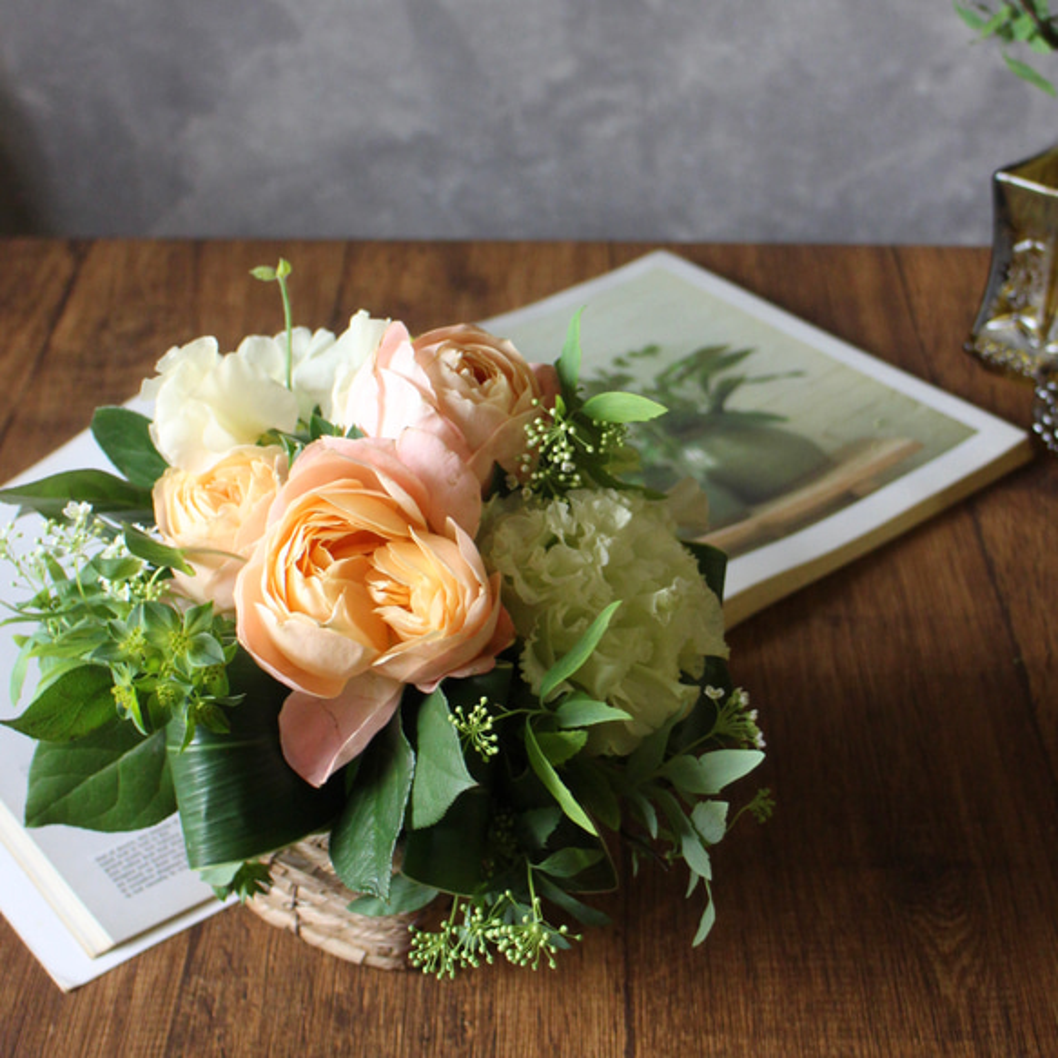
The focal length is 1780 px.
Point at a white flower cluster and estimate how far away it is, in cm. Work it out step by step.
Pixel: (594, 577)
Edge pixels: (532, 503), (688, 708)
Size in pixels = sqrt((688 - 532)**2 + (708 - 503)**2) = 258 px
Physical size ~ 8.9 cm
Distance from the camera = focal length * physical size / size in pixels = 1780 * 8.9 / 258 = 61.4 cm
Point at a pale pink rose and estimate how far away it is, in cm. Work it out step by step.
Pixel: (367, 590)
Edge pixels: (309, 779), (414, 431)
Size in pixels = sqrt((414 - 309)**2 + (779 - 431)**2) = 363 px
Physical size ~ 11.9 cm
Distance from the camera = focal length * physical size / size in pixels = 1780 * 11.9 / 363 = 58.4 cm
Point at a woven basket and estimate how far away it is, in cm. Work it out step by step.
Pixel: (327, 910)
Edge pixels: (271, 866), (407, 964)
Size in pixels = sqrt((407 - 271)**2 + (964 - 866)**2) = 168 px
Physical size ~ 6.3 cm
Distance from the camera = focal length * physical size / size in pixels = 1780 * 6.3 / 168 = 66.8 cm
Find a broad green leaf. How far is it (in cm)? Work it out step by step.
Pixel: (244, 779)
Edge pixels: (240, 652), (247, 859)
Size in pixels = sqrt((247 - 240)**2 + (859 - 652)**2) = 207 px
Physical size ~ 6.9 cm
Distance from the camera = focal length * physical size / size in pixels = 1780 * 6.9 / 207 = 59.3 cm
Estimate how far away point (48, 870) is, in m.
0.722
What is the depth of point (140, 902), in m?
0.709
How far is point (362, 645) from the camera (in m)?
0.573
